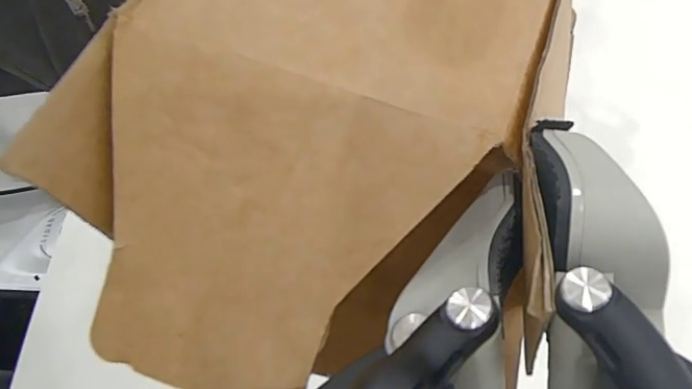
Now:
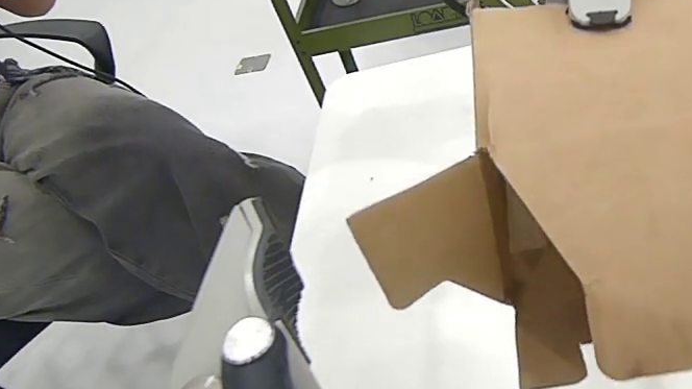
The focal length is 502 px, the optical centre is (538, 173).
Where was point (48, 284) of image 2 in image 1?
out of view
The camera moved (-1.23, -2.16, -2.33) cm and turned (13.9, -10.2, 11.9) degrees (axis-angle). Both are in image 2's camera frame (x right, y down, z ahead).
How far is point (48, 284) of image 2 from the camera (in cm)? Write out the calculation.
In image 1: out of view, so can't triangulate
Depth: about 55.2 cm
